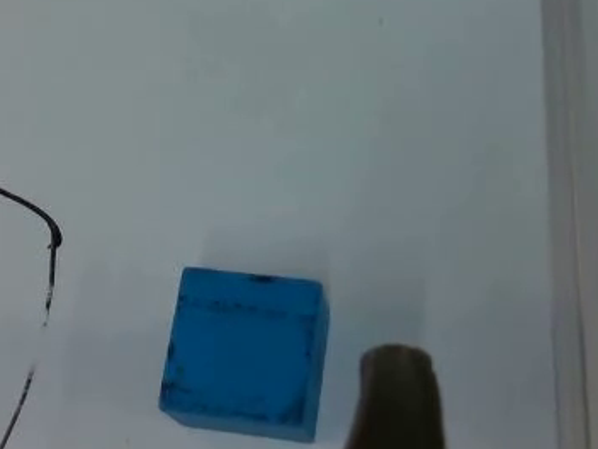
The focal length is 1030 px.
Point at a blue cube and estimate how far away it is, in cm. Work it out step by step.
Pixel: (242, 352)
Opposite edges: (235, 430), (254, 275)
Size in pixels = √((254 − 235)² + (430 − 275)²) = 156 px
Actual size ≈ 5.3 cm
Distance = focal length × actual size ÷ size in pixels = 1030 × 5.3 ÷ 156 = 35.0 cm
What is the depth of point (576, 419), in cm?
38.0
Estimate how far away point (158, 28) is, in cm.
47.0
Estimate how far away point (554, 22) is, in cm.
44.8
